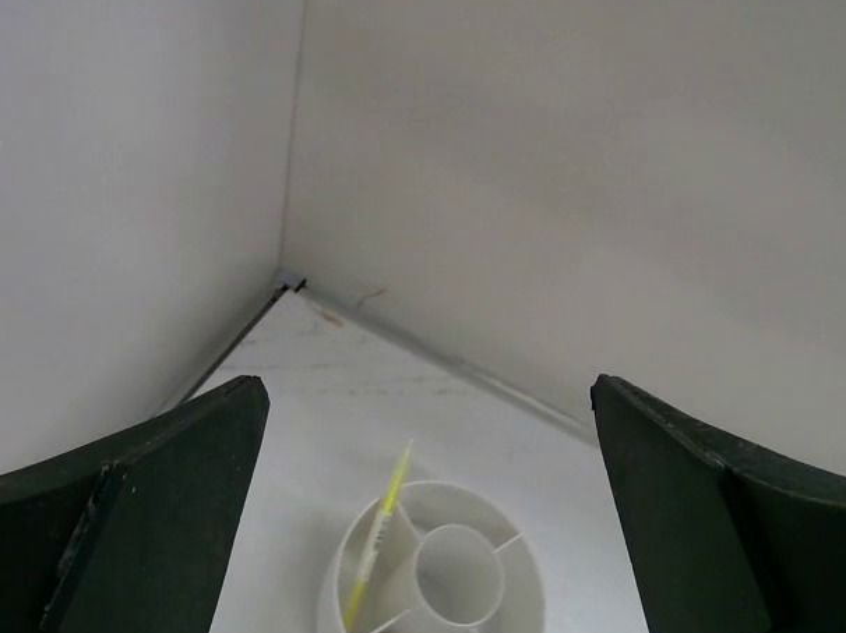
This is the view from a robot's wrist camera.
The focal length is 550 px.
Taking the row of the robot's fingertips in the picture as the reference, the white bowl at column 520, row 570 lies below it.
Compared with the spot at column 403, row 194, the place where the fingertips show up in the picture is lower.
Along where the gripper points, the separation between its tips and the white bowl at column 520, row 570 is 3 centimetres.
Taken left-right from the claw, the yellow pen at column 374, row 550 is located 4 centimetres left.
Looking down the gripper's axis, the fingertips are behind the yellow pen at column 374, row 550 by 3 centimetres.
